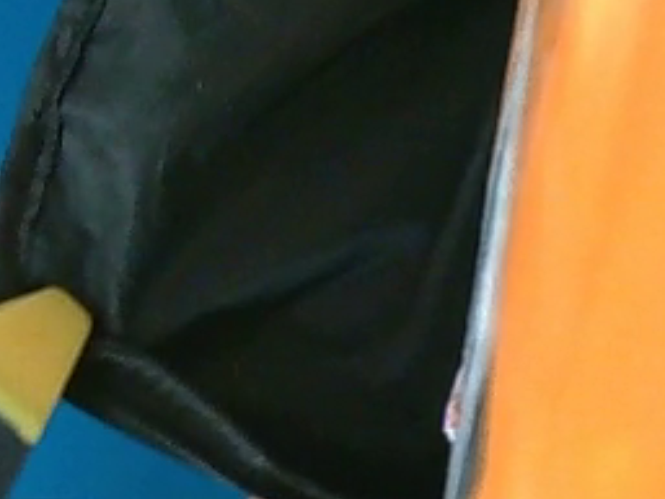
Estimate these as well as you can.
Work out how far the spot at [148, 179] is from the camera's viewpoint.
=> 28.5cm
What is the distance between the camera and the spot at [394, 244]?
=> 31.1cm
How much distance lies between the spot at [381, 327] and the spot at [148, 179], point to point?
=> 8.1cm
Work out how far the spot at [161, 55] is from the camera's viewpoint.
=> 28.5cm
